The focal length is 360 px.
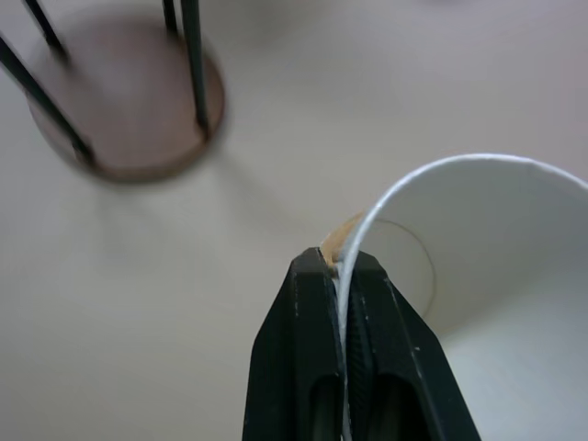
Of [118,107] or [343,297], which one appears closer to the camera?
[343,297]

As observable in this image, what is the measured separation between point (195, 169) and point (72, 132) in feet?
0.220

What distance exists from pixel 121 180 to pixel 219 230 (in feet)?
0.203

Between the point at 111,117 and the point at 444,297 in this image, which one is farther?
the point at 111,117

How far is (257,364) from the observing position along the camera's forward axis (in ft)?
0.198

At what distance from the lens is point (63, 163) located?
0.199 meters

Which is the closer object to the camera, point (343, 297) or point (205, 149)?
point (343, 297)

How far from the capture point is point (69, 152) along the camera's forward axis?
0.196 meters

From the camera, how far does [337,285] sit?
70 millimetres

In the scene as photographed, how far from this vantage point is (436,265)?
5.14 inches

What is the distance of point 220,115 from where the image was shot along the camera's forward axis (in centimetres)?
22.6

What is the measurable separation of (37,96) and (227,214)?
10.8 centimetres

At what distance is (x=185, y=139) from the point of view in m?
0.213

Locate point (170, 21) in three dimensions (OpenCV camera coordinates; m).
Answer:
(-0.074, -0.125, 0.223)

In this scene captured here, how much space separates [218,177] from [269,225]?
43 mm

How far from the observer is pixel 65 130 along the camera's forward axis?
0.166 metres

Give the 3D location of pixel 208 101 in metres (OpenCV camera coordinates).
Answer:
(-0.050, -0.074, 0.221)

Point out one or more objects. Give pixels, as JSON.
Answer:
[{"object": "cup", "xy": [477, 266]}]
